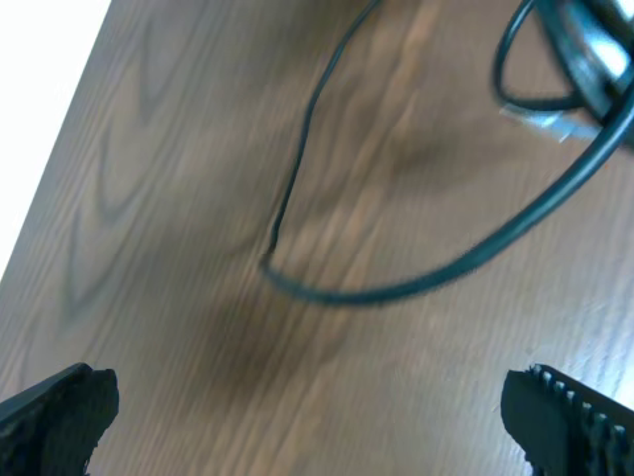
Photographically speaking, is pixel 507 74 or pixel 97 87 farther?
pixel 97 87

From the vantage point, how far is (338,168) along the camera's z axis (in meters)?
0.328

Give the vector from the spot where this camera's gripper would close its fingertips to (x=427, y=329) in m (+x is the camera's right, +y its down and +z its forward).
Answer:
(0.074, 0.026, 0.187)

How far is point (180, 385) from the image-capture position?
0.330 m

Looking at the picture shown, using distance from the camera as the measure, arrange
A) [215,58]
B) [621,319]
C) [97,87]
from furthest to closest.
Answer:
[97,87], [215,58], [621,319]

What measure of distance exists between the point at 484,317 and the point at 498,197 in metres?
0.080

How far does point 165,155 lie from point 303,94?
5.37 inches

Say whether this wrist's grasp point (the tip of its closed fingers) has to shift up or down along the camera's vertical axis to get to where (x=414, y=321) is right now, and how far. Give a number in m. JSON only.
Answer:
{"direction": "down", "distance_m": 0.022}

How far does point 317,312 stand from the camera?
1.011 ft

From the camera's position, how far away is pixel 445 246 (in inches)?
11.41

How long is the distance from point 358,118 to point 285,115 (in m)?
0.062

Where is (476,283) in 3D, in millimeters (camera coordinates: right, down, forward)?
(103, 30, 278)

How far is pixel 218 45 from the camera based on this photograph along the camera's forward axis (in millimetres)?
393

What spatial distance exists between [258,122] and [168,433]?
25.7 centimetres

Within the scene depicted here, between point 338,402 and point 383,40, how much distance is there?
27.5 centimetres

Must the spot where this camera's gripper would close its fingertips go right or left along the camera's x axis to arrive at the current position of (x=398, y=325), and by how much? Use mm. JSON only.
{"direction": "right", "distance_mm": 56}

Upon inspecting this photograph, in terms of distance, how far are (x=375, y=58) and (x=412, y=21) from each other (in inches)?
1.57

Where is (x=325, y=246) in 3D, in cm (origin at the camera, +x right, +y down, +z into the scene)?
(0.6, 0.6, 31.7)

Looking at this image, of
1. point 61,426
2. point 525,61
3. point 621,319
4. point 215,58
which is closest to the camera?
point 61,426

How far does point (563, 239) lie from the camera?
0.268 m

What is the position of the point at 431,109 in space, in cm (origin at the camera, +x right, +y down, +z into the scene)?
(8.3, -9.4, 31.4)

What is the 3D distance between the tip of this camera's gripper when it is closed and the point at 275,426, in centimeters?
22.9

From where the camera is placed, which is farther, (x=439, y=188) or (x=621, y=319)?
(x=439, y=188)

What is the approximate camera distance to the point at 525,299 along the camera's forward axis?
0.879 ft

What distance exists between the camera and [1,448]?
6.5 centimetres

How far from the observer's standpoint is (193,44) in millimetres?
404

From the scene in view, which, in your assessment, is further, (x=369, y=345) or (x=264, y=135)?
(x=264, y=135)
